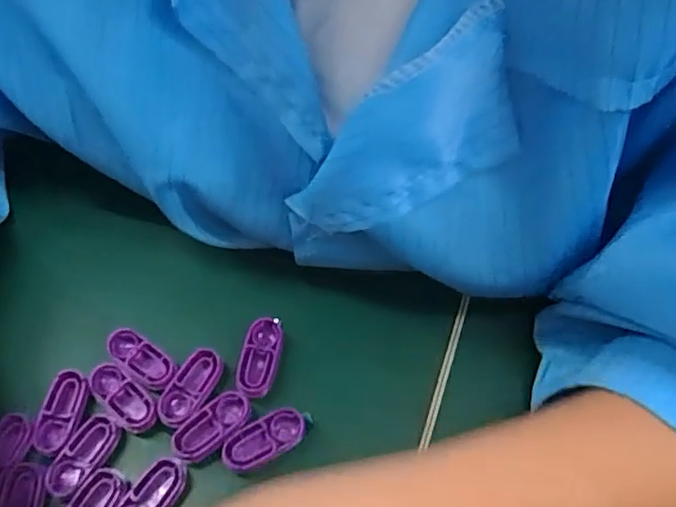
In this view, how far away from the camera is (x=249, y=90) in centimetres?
22.0

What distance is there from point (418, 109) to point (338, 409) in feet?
0.41

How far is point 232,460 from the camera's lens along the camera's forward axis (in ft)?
0.76

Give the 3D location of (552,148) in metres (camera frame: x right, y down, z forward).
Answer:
(0.067, -0.033, 0.199)

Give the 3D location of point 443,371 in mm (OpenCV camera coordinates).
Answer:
(44, 50, 264)

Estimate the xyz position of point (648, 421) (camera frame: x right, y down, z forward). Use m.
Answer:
(0.091, 0.050, 0.189)

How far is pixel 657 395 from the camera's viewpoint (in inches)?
7.62

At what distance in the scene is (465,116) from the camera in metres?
0.20

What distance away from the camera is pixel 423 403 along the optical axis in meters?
0.26

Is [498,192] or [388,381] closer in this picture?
[498,192]

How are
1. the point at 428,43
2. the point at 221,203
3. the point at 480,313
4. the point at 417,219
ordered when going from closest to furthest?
the point at 428,43 < the point at 417,219 < the point at 221,203 < the point at 480,313

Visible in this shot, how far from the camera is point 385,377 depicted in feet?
0.84

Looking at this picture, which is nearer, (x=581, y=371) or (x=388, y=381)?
(x=581, y=371)

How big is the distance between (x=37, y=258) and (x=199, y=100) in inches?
5.22

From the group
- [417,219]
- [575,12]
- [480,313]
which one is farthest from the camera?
[480,313]

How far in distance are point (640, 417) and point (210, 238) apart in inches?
6.83

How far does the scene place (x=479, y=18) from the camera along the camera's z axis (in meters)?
0.19

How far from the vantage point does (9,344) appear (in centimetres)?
27.3

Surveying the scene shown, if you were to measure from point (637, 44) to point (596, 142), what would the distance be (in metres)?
0.03

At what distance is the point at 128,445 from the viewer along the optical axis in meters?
0.24

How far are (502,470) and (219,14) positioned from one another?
0.567 feet

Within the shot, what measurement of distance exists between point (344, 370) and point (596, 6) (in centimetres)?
16.0

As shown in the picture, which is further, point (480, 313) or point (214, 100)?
point (480, 313)
